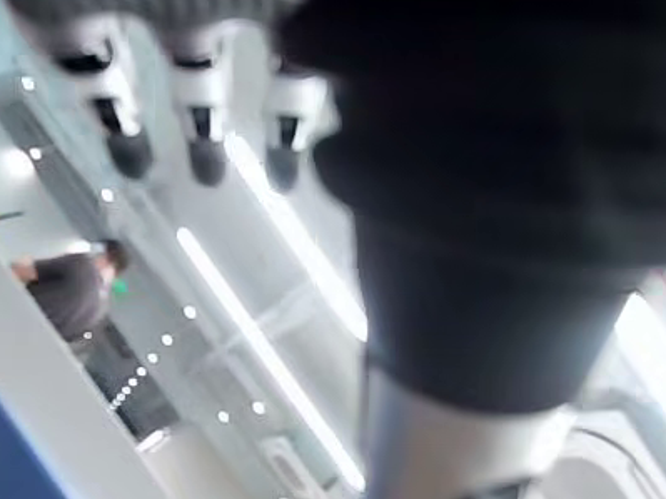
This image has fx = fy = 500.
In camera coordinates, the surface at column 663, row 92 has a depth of 0.06 m.
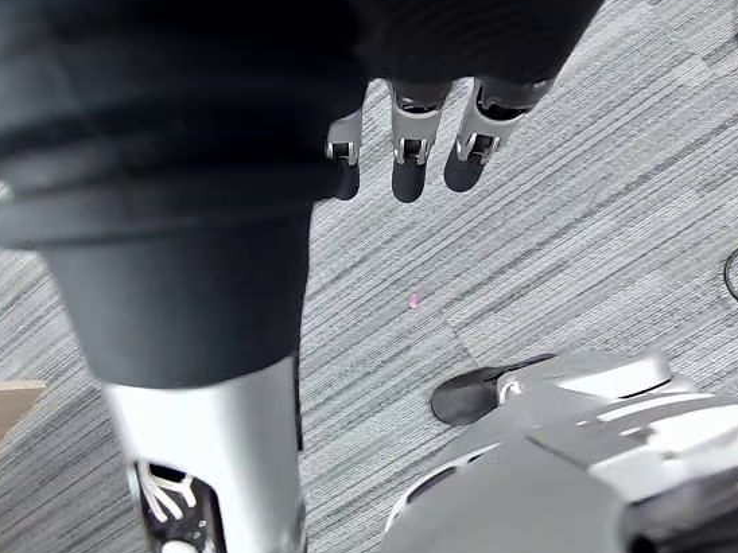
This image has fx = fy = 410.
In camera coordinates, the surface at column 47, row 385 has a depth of 0.74 m.
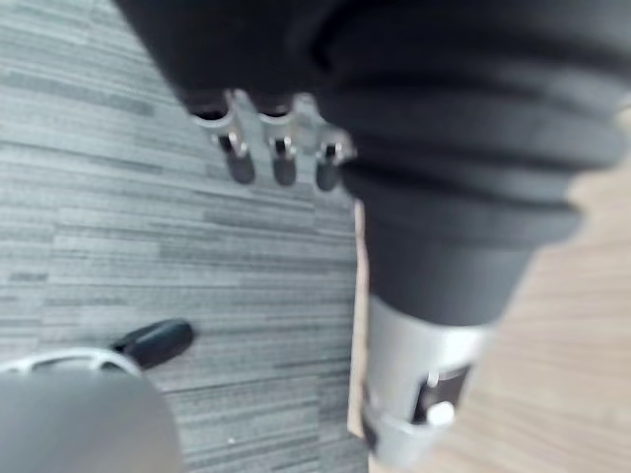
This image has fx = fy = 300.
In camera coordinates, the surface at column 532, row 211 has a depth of 0.05 m.
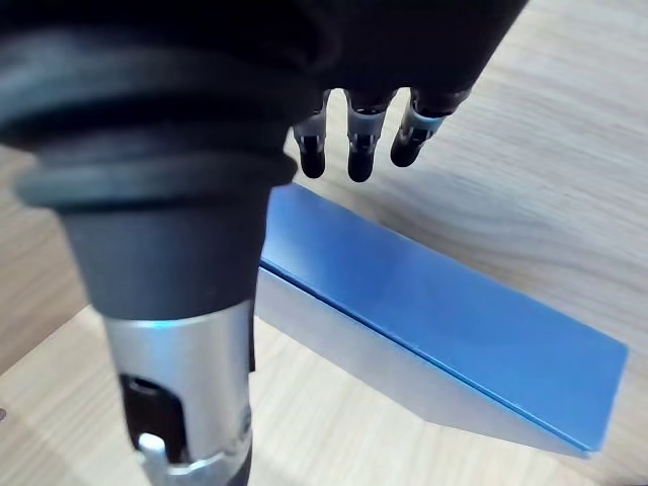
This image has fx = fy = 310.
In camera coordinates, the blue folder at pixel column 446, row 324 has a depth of 0.12 m.
